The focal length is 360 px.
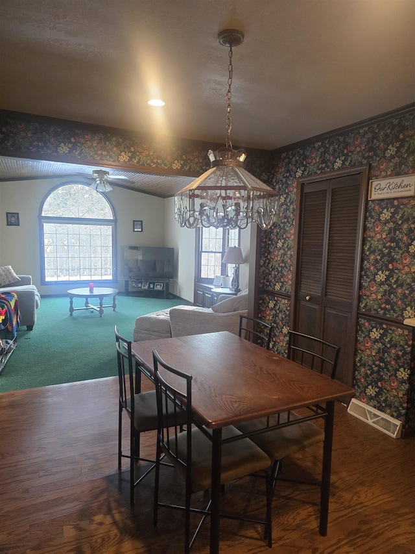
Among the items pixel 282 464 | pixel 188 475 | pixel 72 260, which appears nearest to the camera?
pixel 188 475

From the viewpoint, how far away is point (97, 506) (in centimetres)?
207

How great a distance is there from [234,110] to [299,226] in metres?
1.47

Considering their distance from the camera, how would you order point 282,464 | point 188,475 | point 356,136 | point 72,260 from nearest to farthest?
point 188,475, point 282,464, point 356,136, point 72,260

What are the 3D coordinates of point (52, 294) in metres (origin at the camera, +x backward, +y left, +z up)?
(-8.62, 3.72, -0.42)

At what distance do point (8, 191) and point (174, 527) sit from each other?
8053 mm

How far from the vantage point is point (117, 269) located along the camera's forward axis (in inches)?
364

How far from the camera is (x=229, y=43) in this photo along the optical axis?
188 centimetres

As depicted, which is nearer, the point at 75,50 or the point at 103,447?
the point at 75,50

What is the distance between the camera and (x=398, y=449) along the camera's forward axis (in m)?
2.70

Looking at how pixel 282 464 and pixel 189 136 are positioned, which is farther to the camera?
pixel 189 136

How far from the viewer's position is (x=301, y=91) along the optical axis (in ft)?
8.24

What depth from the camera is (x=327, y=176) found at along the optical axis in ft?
11.5

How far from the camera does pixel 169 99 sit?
2.71m

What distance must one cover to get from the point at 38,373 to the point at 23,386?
330 millimetres

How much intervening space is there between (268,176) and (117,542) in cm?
370

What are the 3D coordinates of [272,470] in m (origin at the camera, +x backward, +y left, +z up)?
(-2.25, -0.41, -1.22)

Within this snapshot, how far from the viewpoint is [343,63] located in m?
2.11

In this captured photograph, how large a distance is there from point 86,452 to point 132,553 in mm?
956

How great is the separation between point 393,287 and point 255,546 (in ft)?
6.90

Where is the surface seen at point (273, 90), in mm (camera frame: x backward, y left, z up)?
(-2502, -460, 1301)

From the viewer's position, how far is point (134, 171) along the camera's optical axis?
11.8 feet
